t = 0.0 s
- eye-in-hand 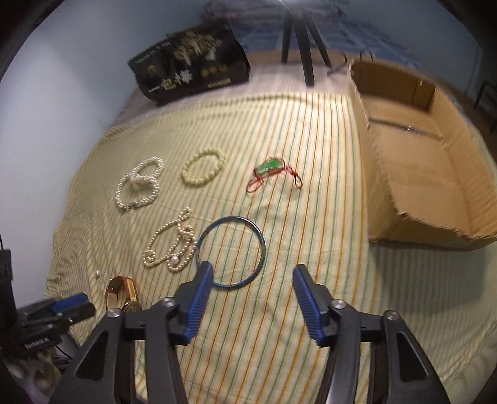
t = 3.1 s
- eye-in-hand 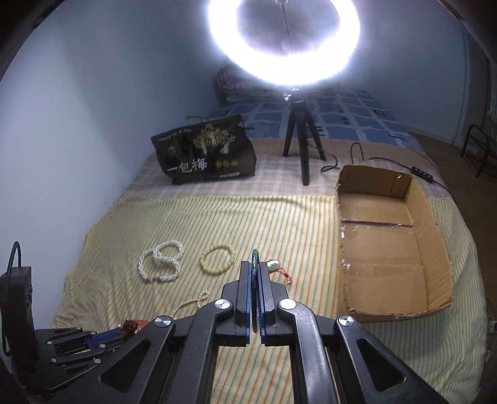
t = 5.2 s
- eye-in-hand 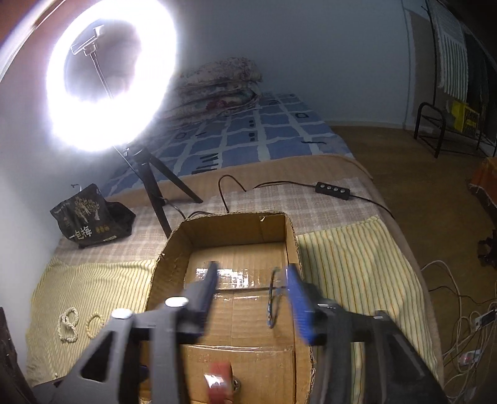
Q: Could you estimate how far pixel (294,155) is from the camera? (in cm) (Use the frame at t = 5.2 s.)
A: 50.5cm
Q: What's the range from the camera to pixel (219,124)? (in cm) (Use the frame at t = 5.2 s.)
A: 85.9cm
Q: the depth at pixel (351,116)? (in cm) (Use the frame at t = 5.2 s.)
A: 134.7cm
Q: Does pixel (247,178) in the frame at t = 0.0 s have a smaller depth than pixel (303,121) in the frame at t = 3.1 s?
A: yes
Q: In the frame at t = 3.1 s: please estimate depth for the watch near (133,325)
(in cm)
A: 15.0cm
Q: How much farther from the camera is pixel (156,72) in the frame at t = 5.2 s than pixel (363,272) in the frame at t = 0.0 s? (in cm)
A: 4.1cm
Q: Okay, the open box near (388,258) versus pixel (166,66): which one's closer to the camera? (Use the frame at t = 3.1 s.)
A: the open box near (388,258)
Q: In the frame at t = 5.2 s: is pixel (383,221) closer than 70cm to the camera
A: yes
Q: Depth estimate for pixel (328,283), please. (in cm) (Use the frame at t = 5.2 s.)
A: 23.0cm
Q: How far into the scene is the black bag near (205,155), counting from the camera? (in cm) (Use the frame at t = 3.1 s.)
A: 42.8cm
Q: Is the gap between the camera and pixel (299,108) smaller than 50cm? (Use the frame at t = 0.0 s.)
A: yes
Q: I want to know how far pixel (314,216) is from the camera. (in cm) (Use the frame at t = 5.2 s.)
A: 32.3cm
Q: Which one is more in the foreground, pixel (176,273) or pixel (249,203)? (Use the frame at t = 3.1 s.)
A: pixel (176,273)
